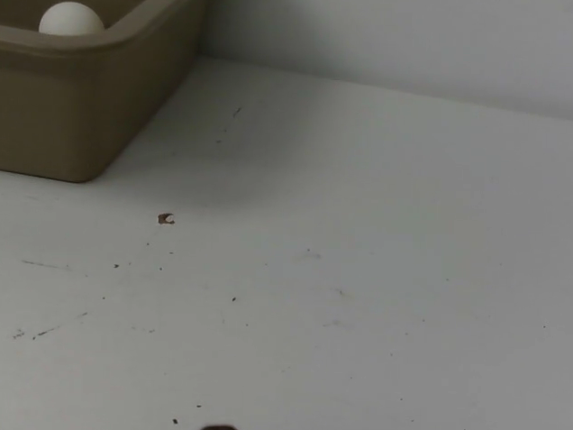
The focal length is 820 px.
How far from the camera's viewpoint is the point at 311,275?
0.398m

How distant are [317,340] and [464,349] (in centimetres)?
6.6

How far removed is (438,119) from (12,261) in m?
0.287

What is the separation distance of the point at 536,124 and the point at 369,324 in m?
0.252

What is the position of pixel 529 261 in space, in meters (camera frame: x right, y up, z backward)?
(0.127, -0.024, -0.418)

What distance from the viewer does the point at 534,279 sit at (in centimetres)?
40.4

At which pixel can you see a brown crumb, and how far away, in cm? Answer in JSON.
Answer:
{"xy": [166, 219], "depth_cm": 43.3}

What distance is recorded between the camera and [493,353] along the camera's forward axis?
356 millimetres

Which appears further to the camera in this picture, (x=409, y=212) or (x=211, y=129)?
(x=211, y=129)

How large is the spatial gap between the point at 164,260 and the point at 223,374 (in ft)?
0.272

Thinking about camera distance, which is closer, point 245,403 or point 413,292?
point 245,403

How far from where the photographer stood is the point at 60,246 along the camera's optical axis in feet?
1.340

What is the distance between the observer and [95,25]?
0.563 metres

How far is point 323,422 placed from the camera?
1.049ft

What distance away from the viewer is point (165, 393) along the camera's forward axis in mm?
331

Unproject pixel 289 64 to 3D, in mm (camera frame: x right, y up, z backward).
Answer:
(3, 108, -600)

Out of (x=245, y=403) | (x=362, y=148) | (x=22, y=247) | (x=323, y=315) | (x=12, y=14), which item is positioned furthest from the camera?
(x=12, y=14)

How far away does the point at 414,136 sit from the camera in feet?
1.729
